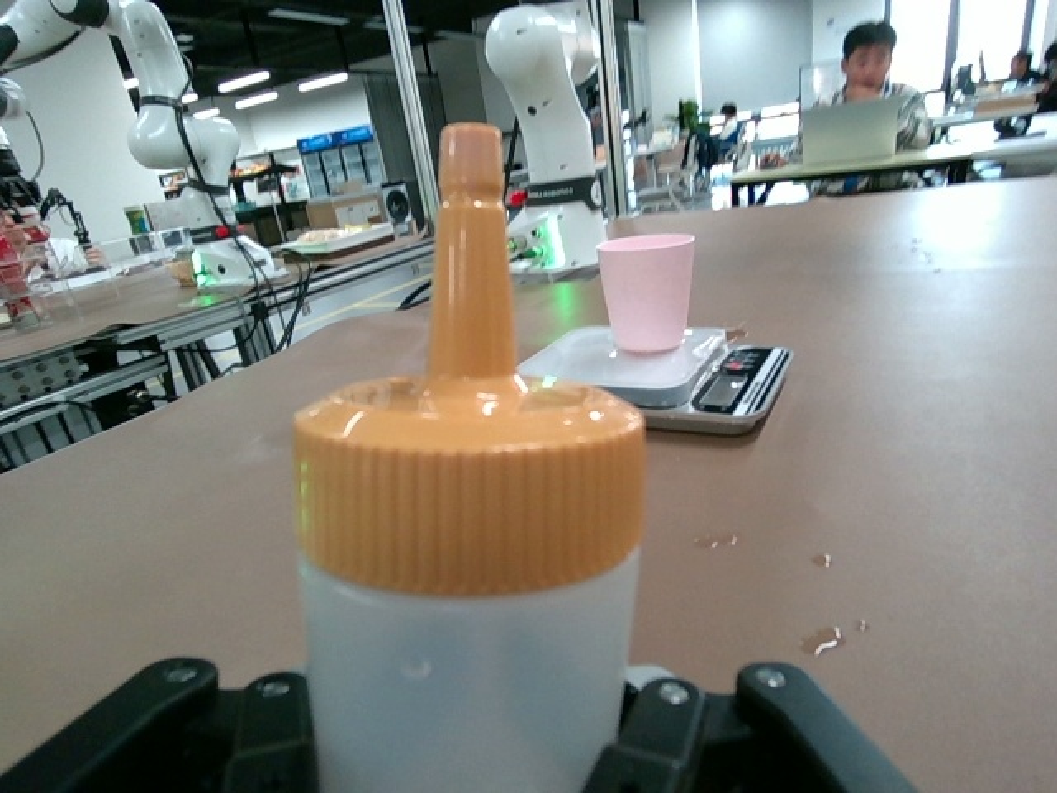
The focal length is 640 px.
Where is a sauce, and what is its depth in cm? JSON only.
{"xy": [469, 579], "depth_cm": 7.0}
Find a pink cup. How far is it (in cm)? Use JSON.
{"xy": [646, 291], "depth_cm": 48.0}
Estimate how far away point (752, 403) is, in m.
0.43
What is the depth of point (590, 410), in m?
0.08
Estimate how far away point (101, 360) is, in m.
1.27
